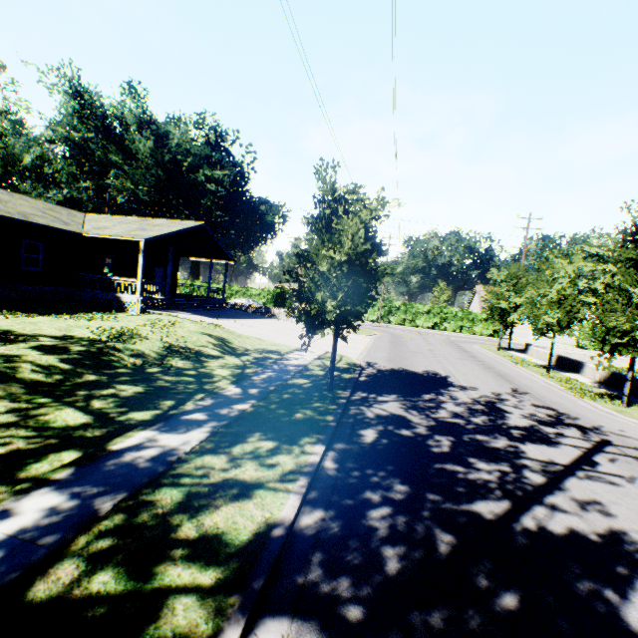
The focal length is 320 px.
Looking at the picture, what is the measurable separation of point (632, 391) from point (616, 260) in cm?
705

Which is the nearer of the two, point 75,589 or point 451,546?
point 75,589

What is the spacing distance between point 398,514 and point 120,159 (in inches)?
3177

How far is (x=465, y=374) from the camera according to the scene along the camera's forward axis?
1530 cm

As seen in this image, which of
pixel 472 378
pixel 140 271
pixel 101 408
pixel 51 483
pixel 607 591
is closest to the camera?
pixel 607 591

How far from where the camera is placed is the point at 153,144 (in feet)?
188

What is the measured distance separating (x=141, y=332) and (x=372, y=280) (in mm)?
9463

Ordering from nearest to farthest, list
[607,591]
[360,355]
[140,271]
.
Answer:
[607,591]
[360,355]
[140,271]

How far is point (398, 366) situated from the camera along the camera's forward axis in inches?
603

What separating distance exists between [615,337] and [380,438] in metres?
10.6

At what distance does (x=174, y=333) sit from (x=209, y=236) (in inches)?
551

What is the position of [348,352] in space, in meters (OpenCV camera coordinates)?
(1.62, 1.84, 17.56)

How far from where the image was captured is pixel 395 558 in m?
3.76

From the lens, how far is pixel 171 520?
380 cm

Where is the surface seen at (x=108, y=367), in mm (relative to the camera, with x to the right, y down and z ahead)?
(-6047, 1387, 9148)

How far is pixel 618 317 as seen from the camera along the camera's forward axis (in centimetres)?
1128

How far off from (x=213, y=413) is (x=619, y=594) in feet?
22.3

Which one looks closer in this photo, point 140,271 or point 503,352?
point 140,271

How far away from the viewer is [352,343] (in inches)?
829

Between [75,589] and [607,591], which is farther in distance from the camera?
[607,591]

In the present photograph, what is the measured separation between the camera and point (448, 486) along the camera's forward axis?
5402mm

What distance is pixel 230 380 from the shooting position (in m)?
10.1

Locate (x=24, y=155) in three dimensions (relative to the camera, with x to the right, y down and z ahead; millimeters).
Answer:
(-54887, -30555, 59438)
